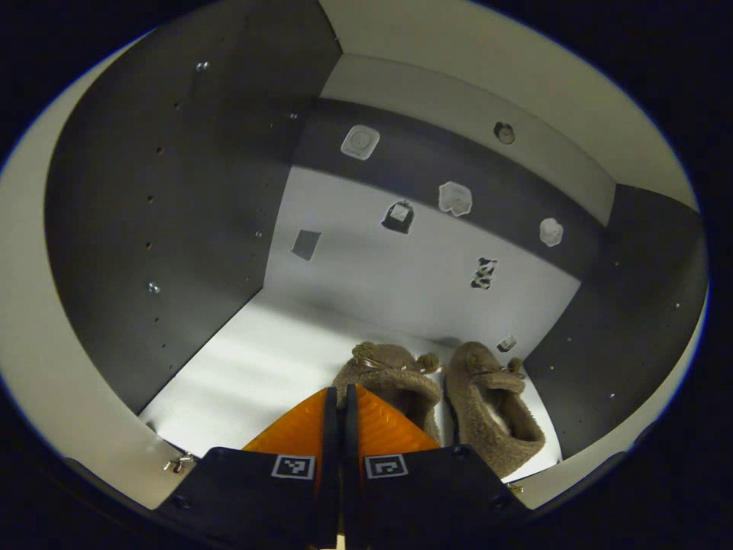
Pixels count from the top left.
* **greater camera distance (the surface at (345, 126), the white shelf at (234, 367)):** The surface at (345, 126).
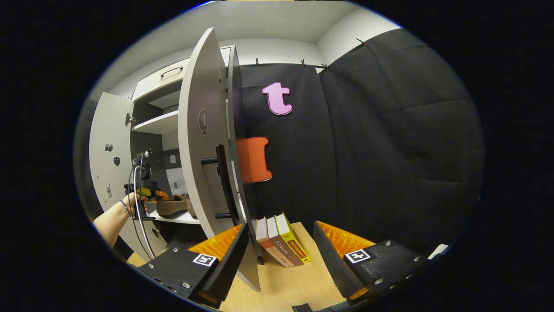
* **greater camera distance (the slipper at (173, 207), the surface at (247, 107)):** The surface at (247, 107).
